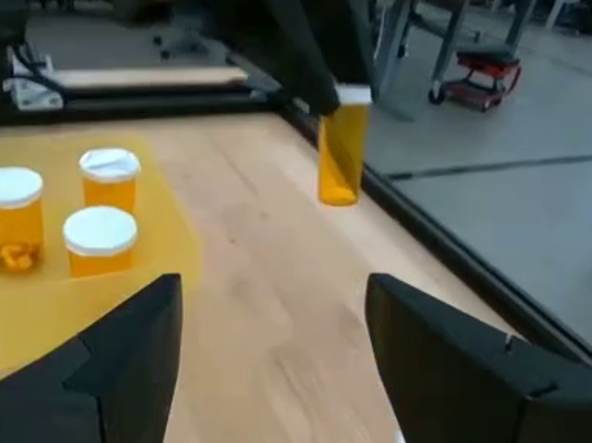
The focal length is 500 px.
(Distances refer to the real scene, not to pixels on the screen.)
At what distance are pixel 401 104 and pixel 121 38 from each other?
6.912 feet

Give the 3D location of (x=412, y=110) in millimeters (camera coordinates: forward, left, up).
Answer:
(3312, -734, 719)

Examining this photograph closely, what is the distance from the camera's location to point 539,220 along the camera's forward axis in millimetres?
2359

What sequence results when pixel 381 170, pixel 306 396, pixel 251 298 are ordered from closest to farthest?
1. pixel 306 396
2. pixel 251 298
3. pixel 381 170

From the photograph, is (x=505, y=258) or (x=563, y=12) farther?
(x=563, y=12)

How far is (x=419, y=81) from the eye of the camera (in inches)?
150.85

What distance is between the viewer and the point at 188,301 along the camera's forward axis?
13.83 inches

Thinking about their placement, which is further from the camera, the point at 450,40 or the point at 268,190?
the point at 450,40

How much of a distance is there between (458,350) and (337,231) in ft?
1.27

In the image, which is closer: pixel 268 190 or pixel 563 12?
pixel 268 190

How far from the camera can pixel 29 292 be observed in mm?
243

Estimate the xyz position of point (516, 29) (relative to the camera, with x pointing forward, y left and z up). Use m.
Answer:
(3.683, -1.530, 1.356)

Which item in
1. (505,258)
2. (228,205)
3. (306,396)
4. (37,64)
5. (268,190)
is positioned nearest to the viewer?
(306,396)

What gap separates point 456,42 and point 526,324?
3.35m

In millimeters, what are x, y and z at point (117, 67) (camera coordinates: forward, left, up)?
(2969, 1128, 970)

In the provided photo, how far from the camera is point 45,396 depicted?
0.176ft

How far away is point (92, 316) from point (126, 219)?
2.55 inches

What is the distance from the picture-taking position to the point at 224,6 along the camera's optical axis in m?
0.23

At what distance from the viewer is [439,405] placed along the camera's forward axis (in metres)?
0.08

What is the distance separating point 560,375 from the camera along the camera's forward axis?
0.07 meters

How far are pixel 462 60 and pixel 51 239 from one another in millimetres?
3537

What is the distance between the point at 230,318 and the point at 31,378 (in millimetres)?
294

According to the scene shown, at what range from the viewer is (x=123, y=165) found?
1.171ft
